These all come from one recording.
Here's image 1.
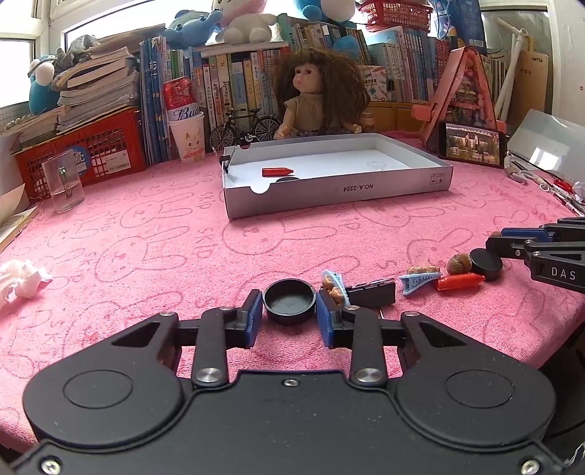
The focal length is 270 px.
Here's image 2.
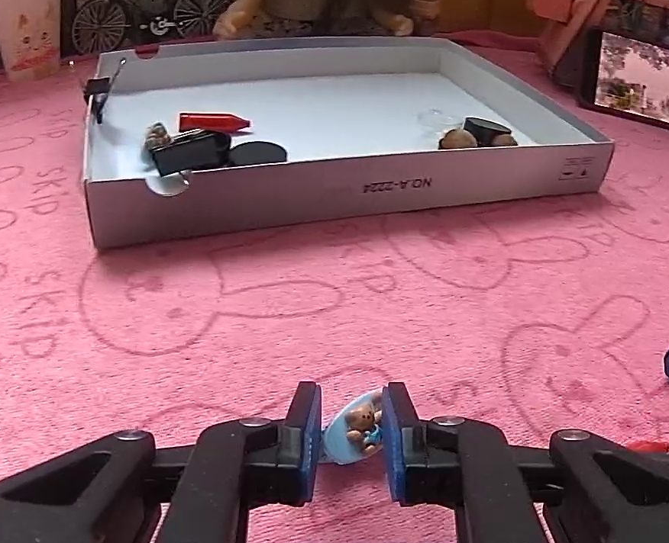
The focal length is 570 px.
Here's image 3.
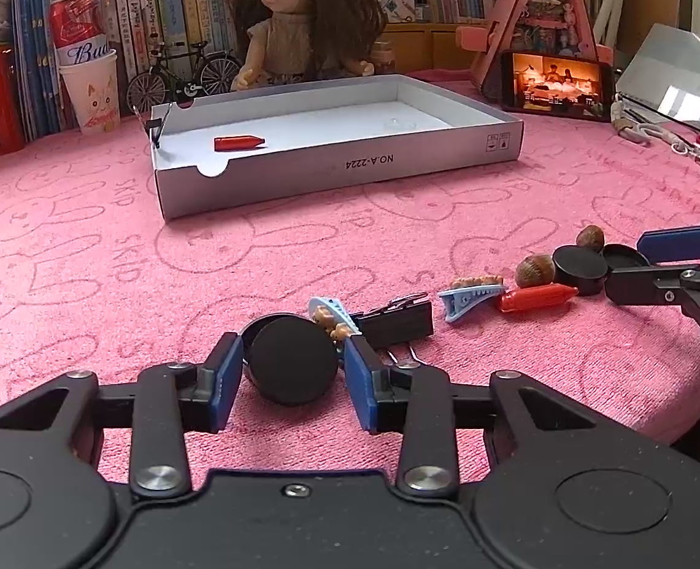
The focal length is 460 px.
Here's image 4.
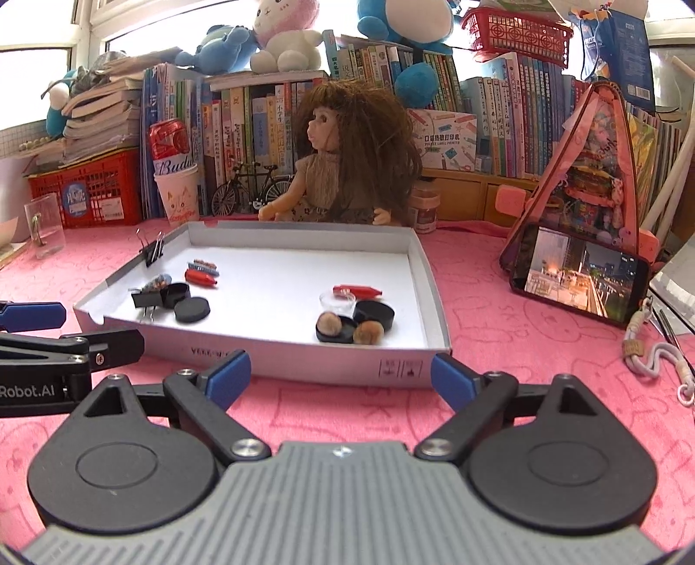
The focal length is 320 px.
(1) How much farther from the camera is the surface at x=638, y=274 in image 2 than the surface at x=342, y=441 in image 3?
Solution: 11.1 cm
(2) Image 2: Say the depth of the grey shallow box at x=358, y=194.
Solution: 27.7 cm
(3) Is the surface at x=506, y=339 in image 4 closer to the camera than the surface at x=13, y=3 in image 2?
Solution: yes
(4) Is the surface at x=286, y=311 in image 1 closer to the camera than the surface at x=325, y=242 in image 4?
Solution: yes
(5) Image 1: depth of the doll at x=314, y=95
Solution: 51.6 cm
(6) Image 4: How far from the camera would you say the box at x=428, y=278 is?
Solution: 27.9 cm
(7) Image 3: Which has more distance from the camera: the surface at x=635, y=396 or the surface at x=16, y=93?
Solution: the surface at x=16, y=93
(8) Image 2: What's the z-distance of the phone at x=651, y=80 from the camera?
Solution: 46.0 cm
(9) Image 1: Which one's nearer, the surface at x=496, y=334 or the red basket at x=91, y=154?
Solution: the surface at x=496, y=334
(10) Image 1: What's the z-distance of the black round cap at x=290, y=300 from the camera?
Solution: 17.0 cm
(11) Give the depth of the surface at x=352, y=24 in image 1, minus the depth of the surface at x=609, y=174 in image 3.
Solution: 24.8 cm
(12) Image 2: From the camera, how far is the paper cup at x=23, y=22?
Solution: 41.3 cm
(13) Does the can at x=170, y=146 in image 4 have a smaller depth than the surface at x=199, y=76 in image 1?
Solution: yes
